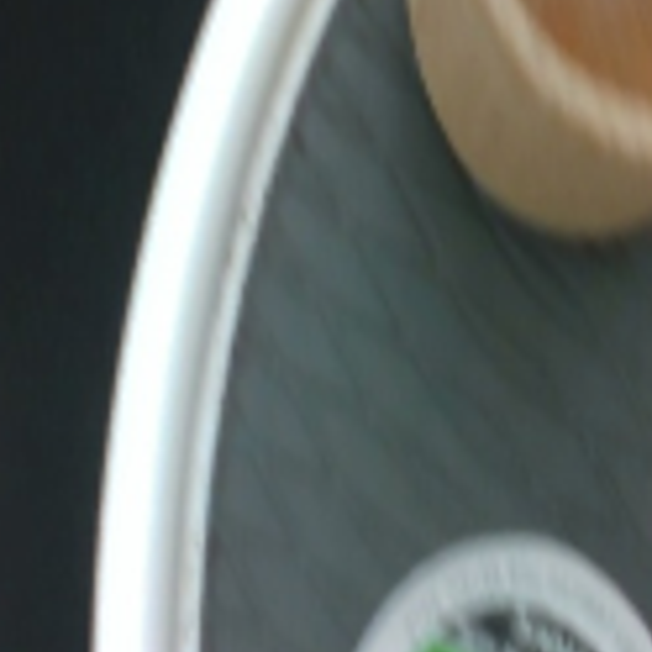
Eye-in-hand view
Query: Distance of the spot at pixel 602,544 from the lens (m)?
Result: Somewhere near 0.217 m.
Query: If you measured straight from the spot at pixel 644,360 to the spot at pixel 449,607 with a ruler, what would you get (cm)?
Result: It's about 6.2 cm.
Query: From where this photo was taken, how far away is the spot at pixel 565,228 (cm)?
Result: Depth: 20.1 cm.
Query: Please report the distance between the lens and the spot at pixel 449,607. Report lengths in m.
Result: Somewhere near 0.175 m.
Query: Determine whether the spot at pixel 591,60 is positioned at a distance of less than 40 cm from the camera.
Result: yes
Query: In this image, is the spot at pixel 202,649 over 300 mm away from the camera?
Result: no
